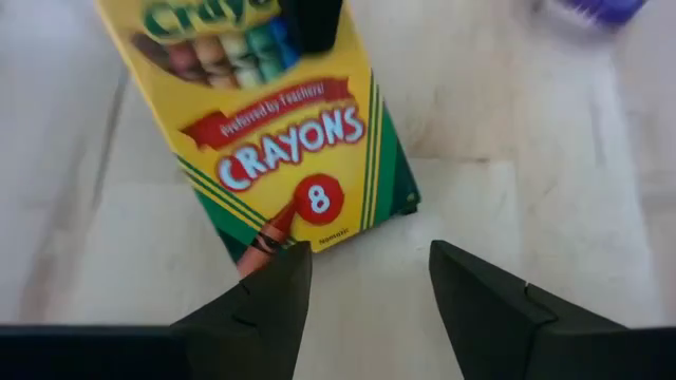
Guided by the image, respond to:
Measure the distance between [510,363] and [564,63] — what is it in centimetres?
13.8

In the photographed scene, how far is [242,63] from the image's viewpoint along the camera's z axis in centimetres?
10.3

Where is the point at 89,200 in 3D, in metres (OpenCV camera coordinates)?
(-0.108, 0.003, 0.145)

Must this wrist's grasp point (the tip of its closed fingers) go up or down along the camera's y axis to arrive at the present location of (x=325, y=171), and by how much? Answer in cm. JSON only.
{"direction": "up", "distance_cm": 2.6}

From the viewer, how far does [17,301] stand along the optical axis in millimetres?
135

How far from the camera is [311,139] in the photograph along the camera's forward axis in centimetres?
11.2

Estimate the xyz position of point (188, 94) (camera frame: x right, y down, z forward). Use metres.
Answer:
(-0.044, -0.029, 0.099)

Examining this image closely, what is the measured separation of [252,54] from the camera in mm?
103

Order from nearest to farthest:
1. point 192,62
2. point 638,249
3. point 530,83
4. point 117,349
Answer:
point 117,349 < point 192,62 < point 638,249 < point 530,83

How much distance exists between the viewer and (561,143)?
139 millimetres

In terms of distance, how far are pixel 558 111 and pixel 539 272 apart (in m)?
0.07

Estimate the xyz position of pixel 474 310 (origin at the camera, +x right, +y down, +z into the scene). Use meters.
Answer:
(0.031, 0.027, 0.078)

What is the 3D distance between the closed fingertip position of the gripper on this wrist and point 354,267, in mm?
24

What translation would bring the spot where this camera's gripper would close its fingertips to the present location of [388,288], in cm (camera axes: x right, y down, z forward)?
(0.8, 1.7, 1.8)

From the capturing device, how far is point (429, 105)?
0.482 feet

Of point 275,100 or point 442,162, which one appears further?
point 442,162

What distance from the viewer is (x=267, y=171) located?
0.11m

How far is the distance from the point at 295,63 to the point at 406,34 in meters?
0.07

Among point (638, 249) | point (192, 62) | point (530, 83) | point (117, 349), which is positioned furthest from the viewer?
point (530, 83)

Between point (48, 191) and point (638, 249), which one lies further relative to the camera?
point (48, 191)

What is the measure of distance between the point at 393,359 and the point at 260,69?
0.354 ft

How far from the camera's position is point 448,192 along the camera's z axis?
5.37 inches

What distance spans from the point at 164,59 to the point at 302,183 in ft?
0.18

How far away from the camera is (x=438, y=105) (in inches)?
5.78

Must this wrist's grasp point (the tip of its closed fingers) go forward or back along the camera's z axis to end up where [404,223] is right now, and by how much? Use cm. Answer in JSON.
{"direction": "forward", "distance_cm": 2.5}

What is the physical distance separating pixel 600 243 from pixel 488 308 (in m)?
0.09

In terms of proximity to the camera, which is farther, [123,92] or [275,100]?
[123,92]
